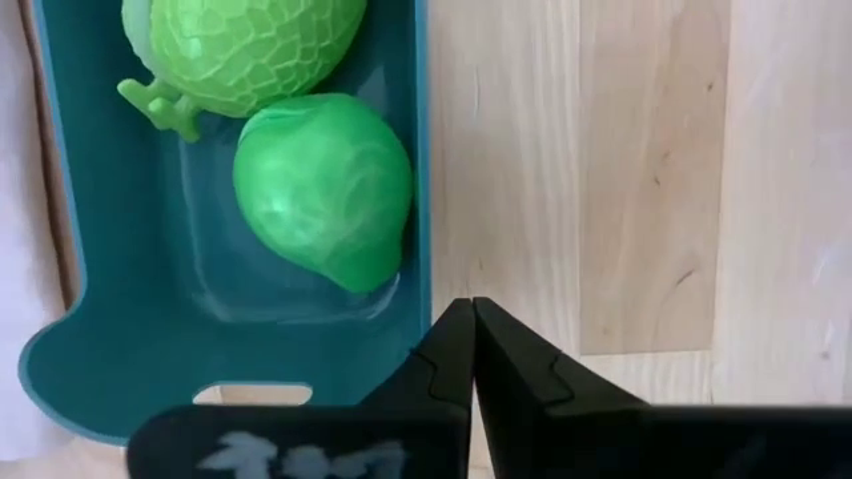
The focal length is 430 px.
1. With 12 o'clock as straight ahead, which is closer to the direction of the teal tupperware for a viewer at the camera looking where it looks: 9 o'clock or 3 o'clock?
9 o'clock
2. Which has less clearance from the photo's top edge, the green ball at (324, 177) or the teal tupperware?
the green ball
